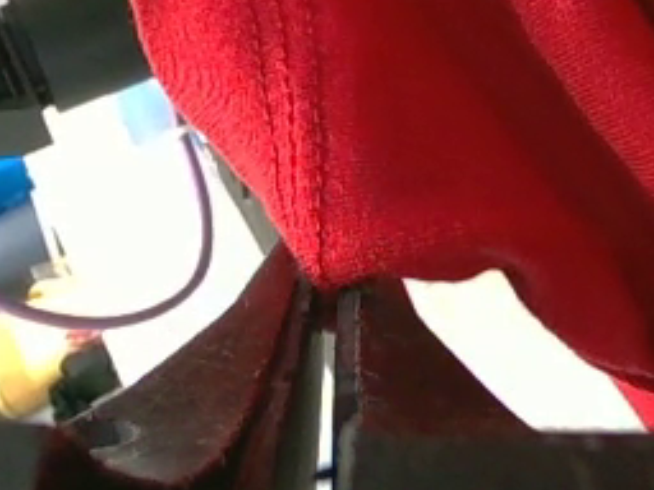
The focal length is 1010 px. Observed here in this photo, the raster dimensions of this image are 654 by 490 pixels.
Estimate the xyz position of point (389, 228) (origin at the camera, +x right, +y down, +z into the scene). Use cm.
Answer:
(0.8, -0.2, 12.1)

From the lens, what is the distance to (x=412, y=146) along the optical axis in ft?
0.41

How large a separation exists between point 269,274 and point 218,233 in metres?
0.47

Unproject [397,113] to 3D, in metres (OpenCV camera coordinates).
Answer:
(0.009, -0.017, 0.128)

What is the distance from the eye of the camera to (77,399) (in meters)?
2.52

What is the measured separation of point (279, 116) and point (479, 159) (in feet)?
0.09

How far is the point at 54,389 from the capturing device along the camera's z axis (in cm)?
249.0

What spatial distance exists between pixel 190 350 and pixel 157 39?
6.0 cm

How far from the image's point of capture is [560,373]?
0.745 feet

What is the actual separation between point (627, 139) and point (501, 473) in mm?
96

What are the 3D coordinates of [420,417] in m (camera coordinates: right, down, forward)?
(0.007, 0.013, 0.081)

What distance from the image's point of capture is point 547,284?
0.416ft

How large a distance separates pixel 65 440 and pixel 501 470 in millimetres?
15

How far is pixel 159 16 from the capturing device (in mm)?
141

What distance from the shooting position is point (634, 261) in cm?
12.9

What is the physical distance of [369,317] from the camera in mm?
105

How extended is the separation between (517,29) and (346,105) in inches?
1.03

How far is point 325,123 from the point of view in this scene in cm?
12.6
